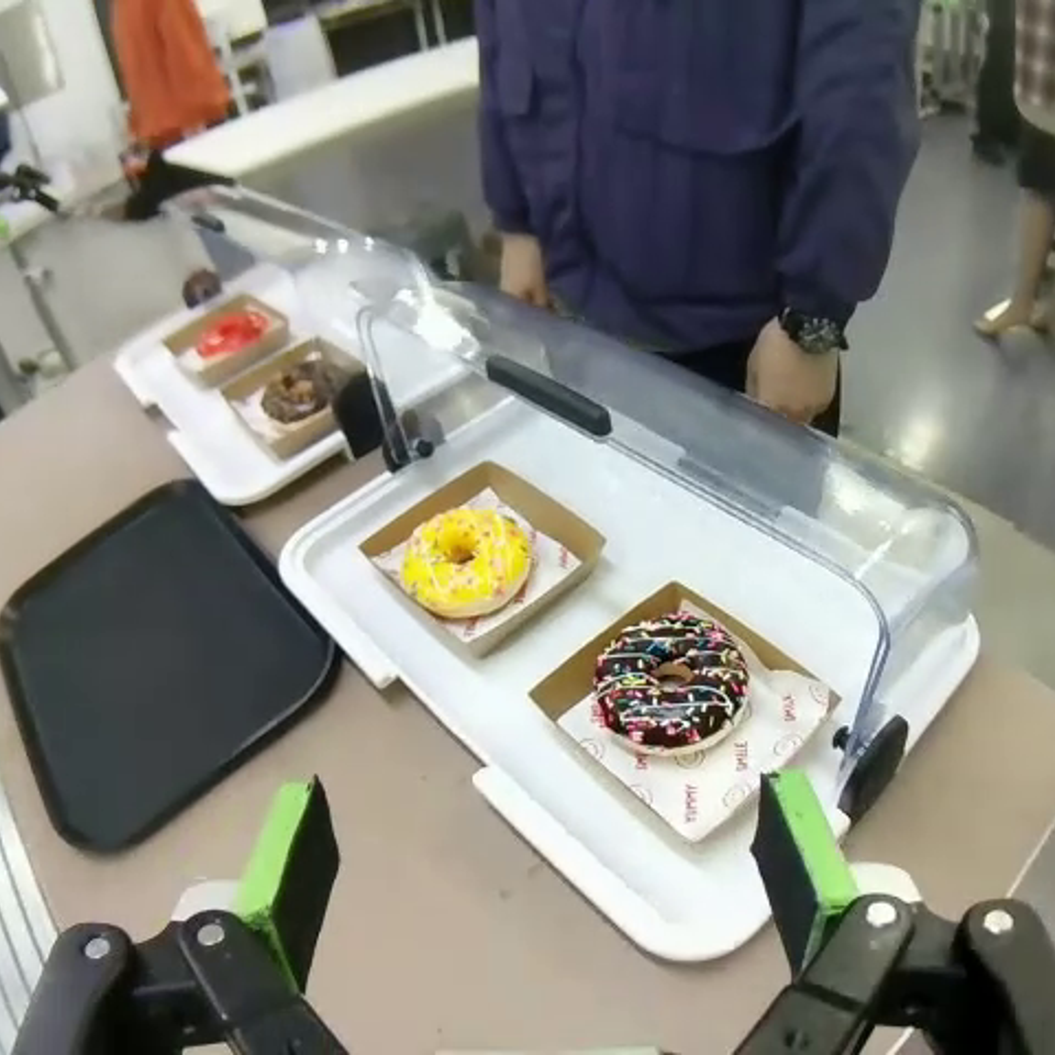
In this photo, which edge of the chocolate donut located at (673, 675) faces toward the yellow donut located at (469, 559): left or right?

Left.

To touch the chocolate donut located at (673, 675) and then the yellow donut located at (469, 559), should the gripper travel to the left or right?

Left.

